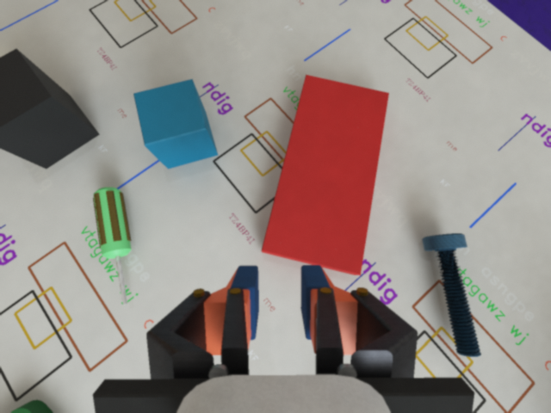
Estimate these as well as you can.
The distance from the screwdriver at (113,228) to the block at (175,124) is 9.7cm.
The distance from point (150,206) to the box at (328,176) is 16.1cm.
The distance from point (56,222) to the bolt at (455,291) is 33.8cm.
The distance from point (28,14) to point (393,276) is 46.2cm.
